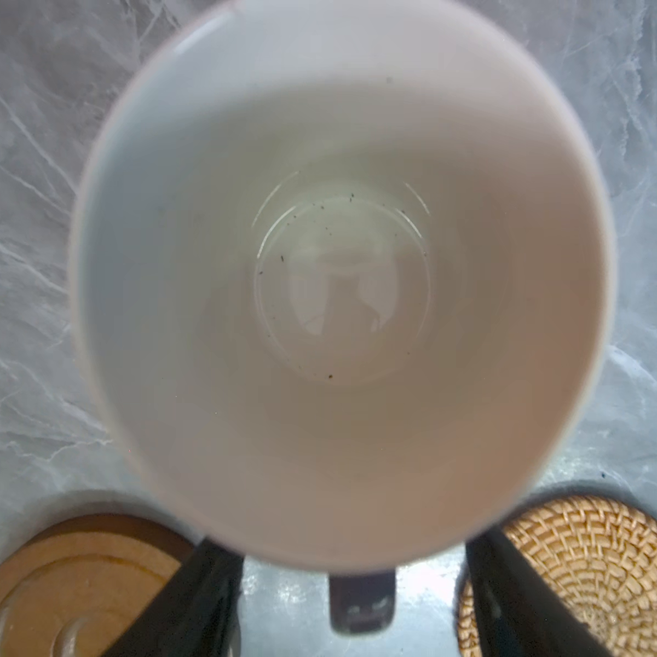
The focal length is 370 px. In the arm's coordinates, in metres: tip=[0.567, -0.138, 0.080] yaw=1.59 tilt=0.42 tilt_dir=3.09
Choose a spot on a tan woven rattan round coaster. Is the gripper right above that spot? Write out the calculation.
Tan woven rattan round coaster: at (615, 564)
Going straight down, the gripper lands at: (347, 442)
Error right in the picture ≈ 0.116 m
Error up in the picture ≈ -0.050 m
Picture right, in the arm's axes = (cos(yaw), sin(yaw)) = (cos(1.59), sin(1.59)) = (-0.019, 1.000)
Picture up, in the arm's axes = (-sin(yaw), cos(yaw)) = (-1.000, -0.019)
Move = error right × picture right + error up × picture up = 0.116 × (-0.019, 1.000) + (-0.050) × (-1.000, -0.019) = (0.048, 0.117) m
Target = tip + move = (0.567, -0.138) + (0.048, 0.117) = (0.615, -0.021) m
Length of the move = √(0.048² + 0.117²) = 0.126 m
Lined up (within 0.02 m)? 0.126 ≥ 0.02, so no
